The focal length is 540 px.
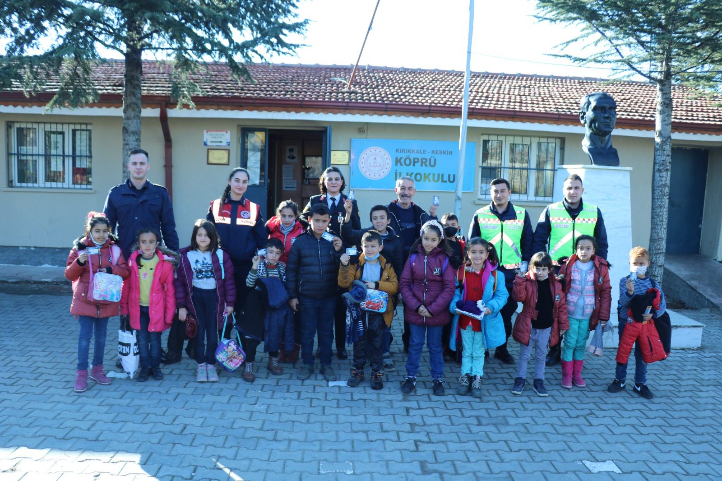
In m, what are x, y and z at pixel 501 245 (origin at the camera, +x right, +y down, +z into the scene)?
(1.40, 0.05, 5.35)

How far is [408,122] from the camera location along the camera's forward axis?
9.23 metres

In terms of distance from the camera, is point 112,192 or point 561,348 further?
point 561,348

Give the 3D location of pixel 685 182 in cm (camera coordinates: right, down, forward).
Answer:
(647, -116, 1070)

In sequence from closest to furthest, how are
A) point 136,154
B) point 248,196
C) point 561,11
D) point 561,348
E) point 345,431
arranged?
point 345,431 → point 136,154 → point 561,348 → point 561,11 → point 248,196

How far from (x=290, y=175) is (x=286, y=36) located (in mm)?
4500

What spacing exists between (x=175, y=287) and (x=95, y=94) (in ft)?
14.3

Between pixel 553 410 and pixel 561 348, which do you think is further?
pixel 561 348

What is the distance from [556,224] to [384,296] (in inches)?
79.2

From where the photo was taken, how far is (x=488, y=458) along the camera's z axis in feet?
11.8

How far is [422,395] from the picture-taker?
4.61 metres

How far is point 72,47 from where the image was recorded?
6.46 meters

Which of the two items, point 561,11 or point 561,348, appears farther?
point 561,11

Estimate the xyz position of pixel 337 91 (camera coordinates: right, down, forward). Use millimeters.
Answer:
(-428, -2748, 9875)

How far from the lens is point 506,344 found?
6102 mm

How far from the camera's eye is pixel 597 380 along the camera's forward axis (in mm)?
5188

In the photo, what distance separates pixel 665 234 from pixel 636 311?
3.39 metres

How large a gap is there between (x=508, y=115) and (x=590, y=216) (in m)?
4.32

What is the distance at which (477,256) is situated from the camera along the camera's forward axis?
4.64 meters

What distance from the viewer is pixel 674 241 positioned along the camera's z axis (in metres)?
10.8

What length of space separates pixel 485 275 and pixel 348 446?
1912 millimetres

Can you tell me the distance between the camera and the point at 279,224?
206 inches

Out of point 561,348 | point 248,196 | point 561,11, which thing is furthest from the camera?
point 248,196
